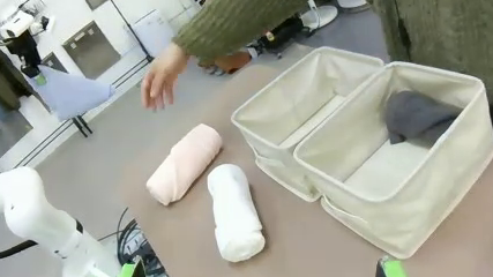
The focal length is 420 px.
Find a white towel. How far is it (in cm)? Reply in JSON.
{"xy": [240, 239], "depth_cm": 71.7}
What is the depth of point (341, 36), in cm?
312.7
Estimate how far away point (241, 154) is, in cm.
101.0
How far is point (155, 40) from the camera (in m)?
4.230
